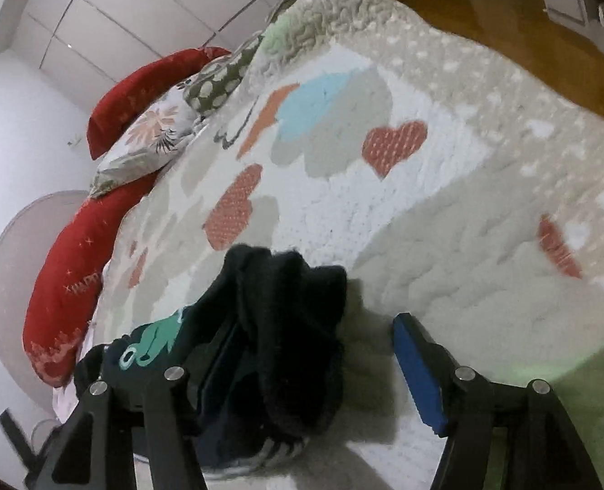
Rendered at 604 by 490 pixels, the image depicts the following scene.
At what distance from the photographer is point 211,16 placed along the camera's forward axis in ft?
4.581

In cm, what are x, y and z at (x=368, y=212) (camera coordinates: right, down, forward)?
(3.6, -1.8, 14.7)

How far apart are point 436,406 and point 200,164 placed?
0.456 metres

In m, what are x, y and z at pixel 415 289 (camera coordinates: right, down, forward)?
(0.048, 0.019, 0.111)

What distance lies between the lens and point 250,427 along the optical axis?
8.9 centimetres

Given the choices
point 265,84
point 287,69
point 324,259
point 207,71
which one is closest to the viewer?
point 324,259

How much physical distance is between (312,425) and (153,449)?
60mm

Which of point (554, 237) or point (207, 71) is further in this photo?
point (207, 71)

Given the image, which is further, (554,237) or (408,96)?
(408,96)

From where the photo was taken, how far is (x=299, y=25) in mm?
313

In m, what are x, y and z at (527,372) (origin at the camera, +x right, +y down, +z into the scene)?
(0.077, 0.045, 0.065)

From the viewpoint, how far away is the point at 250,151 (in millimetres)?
288

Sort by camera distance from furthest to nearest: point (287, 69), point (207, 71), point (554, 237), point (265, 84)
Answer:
1. point (207, 71)
2. point (265, 84)
3. point (287, 69)
4. point (554, 237)

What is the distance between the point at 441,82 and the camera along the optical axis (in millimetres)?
154

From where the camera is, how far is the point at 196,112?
63.3cm

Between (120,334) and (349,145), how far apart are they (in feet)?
1.441

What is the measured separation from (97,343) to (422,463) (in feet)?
2.164

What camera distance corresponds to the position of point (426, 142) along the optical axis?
0.459 ft

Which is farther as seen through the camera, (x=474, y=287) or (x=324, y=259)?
(x=324, y=259)

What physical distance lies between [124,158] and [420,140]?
2.612 ft

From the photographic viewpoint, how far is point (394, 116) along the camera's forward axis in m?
0.164

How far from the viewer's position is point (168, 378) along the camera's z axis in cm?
6.9

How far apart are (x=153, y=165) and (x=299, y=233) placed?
69.7cm
